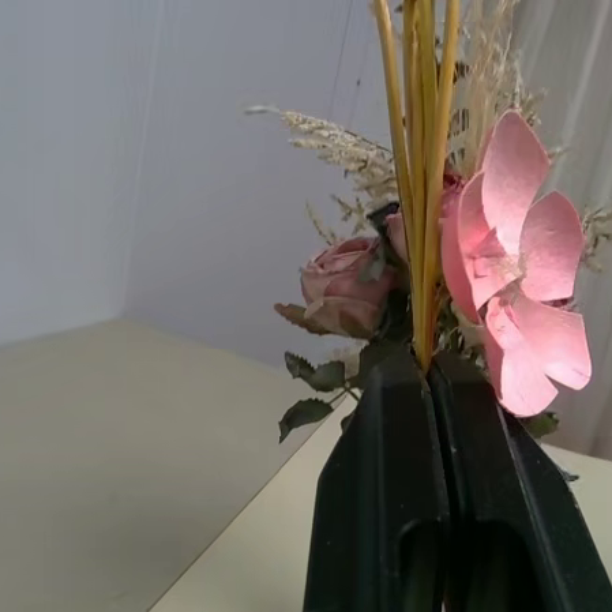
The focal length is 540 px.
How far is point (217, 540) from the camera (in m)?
0.393
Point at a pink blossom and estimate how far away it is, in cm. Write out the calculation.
Pixel: (513, 246)
Edges: (477, 174), (575, 387)
Size in pixels = sqrt((575 - 477)^2 + (387 - 174)^2) = 234 px
True size ≈ 4.1 cm
Depth = focal length * true size / size in pixels = 540 * 4.1 / 234 = 9.5 cm
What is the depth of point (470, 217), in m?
0.091
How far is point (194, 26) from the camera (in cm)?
83.2
